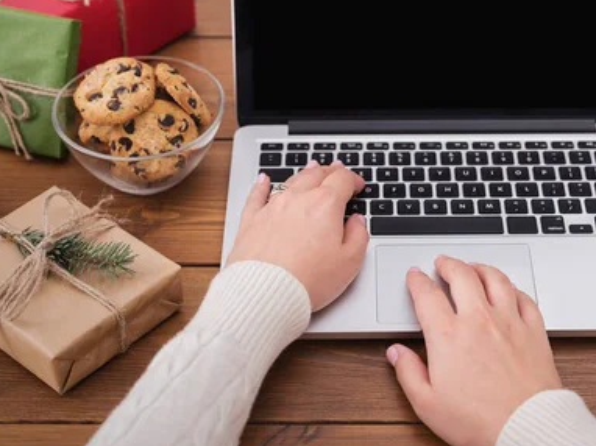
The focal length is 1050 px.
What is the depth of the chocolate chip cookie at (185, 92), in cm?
99.2
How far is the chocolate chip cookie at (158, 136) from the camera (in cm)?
96.4
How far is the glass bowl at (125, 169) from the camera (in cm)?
98.3
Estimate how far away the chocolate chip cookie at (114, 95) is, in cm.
95.3
